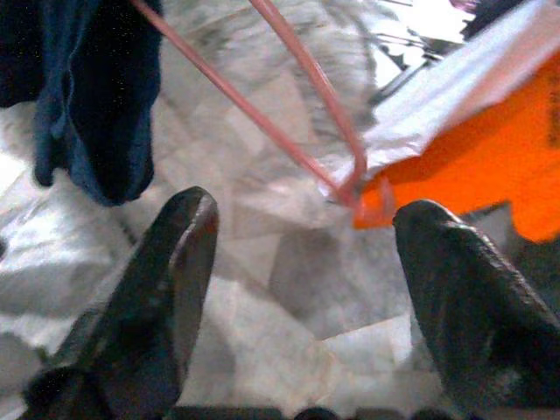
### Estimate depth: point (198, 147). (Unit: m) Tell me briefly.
From the viewpoint of this photo, point (198, 147) is 0.964 m away.

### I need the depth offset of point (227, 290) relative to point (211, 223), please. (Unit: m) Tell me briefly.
Taking point (211, 223) as the reference, point (227, 290) is farther away by 0.761 m.

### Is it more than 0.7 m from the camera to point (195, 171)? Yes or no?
Yes.

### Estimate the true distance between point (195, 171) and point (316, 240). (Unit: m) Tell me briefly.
The distance from point (195, 171) to point (316, 240) is 0.379 m.

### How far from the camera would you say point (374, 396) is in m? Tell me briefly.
Measured from the camera, point (374, 396) is 0.874 m away.

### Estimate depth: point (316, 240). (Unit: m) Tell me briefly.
Looking through the camera, point (316, 240) is about 0.997 m away.

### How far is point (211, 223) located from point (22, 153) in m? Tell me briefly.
The Euclidean distance from point (211, 223) to point (22, 153) measures 0.902 m.

